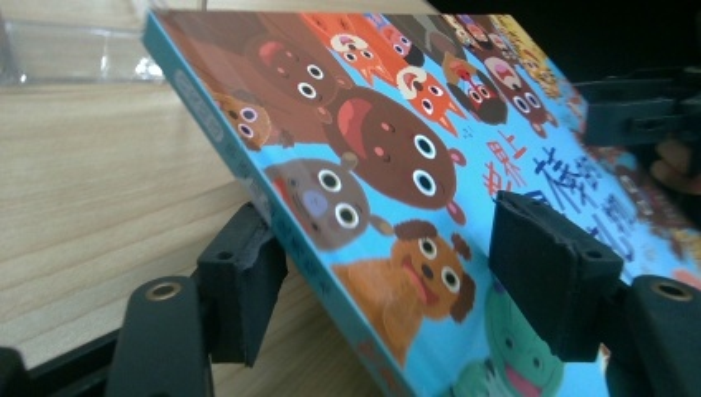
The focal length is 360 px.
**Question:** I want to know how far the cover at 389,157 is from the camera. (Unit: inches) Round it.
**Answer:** Approximately 4 in

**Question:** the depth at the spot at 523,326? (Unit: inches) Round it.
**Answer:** Approximately 4 in

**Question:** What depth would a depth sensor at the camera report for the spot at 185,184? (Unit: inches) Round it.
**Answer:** Approximately 7 in

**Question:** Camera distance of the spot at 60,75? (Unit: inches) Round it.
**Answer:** Approximately 7 in

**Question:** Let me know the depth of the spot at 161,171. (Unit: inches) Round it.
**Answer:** Approximately 7 in

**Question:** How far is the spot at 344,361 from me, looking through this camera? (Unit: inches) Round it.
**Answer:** Approximately 6 in

